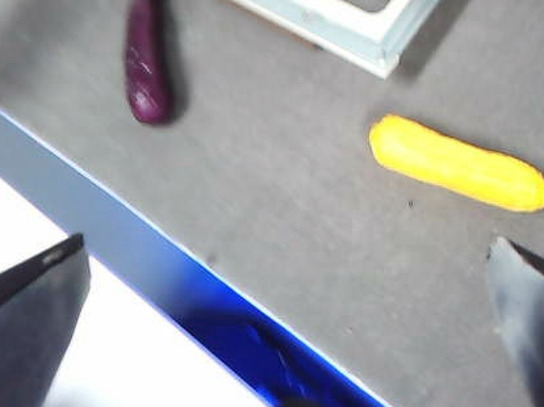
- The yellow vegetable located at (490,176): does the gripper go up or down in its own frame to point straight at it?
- Down
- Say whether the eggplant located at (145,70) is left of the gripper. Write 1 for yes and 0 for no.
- 1
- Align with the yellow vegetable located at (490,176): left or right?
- Right
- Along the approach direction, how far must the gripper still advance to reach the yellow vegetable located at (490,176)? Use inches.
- 10.1 inches
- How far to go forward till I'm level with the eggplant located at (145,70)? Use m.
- 0.375 meters
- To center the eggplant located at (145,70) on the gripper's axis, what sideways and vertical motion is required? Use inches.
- Left 4.8 inches, down 2.3 inches
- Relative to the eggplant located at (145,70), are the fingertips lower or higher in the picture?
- Lower
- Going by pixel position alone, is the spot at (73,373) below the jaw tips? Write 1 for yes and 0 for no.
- 1
